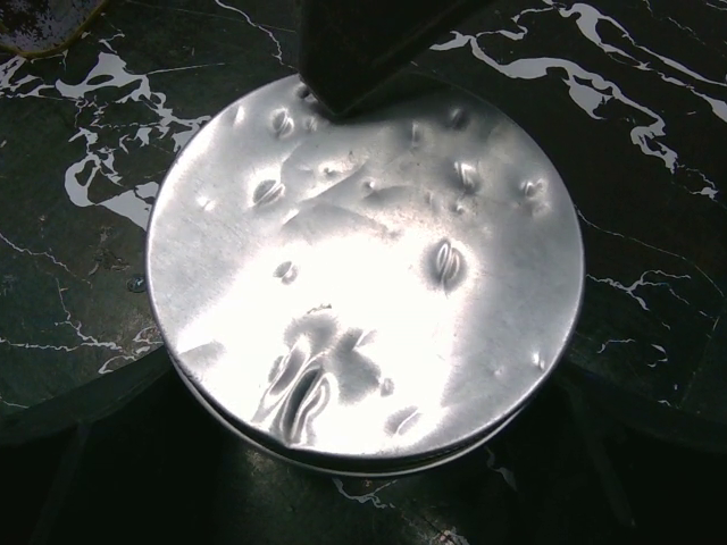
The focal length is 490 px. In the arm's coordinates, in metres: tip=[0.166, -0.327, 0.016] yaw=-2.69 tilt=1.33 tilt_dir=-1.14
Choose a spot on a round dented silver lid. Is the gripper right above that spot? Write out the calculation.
Round dented silver lid: at (365, 258)
Going straight down, the gripper lands at: (360, 335)
Offset right in the picture ≈ -0.003 m
Offset up in the picture ≈ -0.008 m (measured parallel to the ground, though from here the point appears above the landing spot)
Picture right, in the arm's axes = (cos(yaw), sin(yaw)) = (cos(-2.69), sin(-2.69)) = (-0.900, -0.436)
Picture up, in the arm's axes = (-sin(yaw), cos(yaw)) = (0.436, -0.900)
Move = offset right · picture right + offset up · picture up = -0.003 · (-0.900, -0.436) + (-0.008) · (0.436, -0.900) = (-0.001, 0.009) m
Target = tip + move = (0.166, -0.327) + (-0.001, 0.009) = (0.165, -0.318) m
Distance to move = √((-0.001)² + 0.009²) = 0.009 m
Lined up (within 0.02 m)? 0.009 < 0.02, so yes
